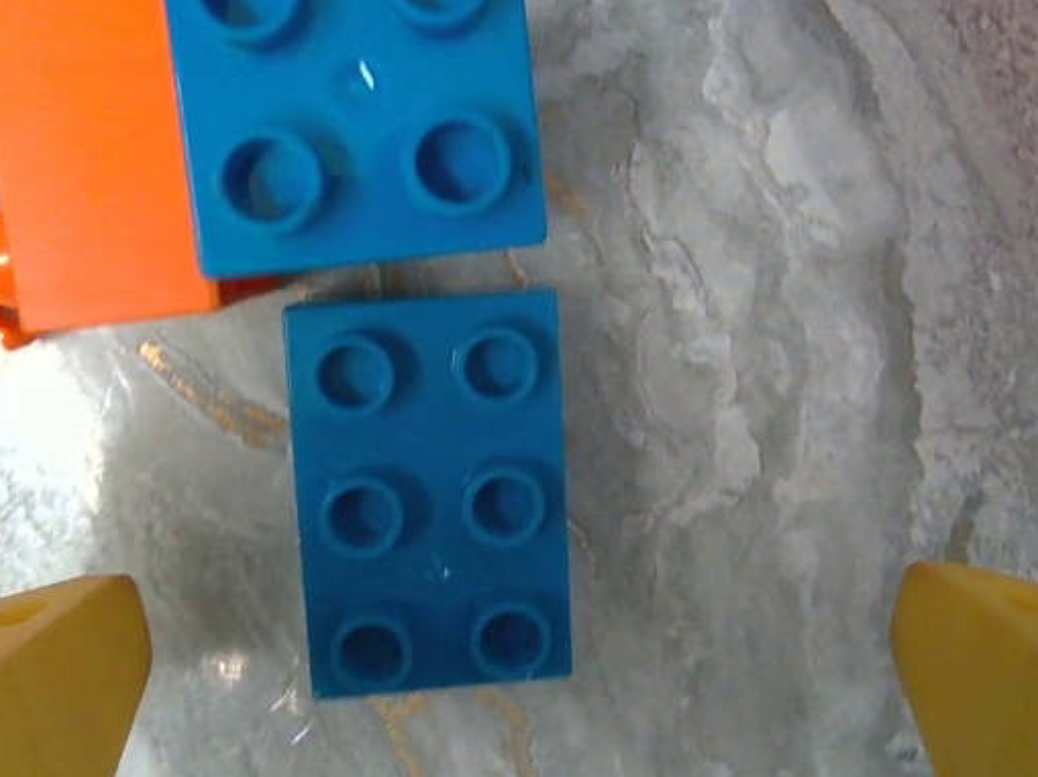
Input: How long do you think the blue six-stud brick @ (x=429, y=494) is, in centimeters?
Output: 4.6 cm
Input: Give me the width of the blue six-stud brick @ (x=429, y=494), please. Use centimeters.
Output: 3.1 cm
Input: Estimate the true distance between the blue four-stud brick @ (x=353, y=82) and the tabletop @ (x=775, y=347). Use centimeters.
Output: 7.4 cm
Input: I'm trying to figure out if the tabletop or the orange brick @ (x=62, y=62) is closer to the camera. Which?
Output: The orange brick
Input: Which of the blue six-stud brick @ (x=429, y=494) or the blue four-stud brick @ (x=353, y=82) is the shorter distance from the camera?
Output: The blue four-stud brick
